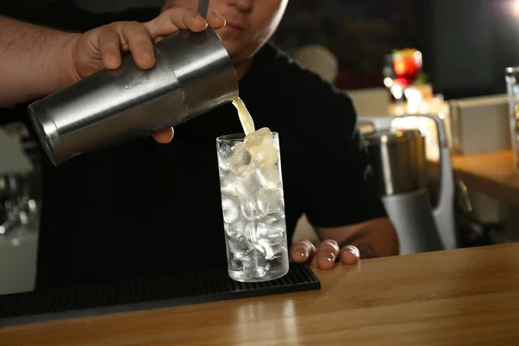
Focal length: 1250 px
Input: Find which of the stainless steel cocktail shaker and the spot at [156, 235] lies farther from the camera.
Output: spot at [156, 235]
Input: Find which of the spot at [41, 263] and the spot at [234, 221] lies farther from the camera.
Output: spot at [41, 263]
Input: quick q: the spot at [48, 176] under 1 metre from the cam?
Output: No
Input: How far apart are the spot at [156, 235] and the stainless steel cocktail shaker at [137, 97] in real space, point to point, in m?
Output: 0.7
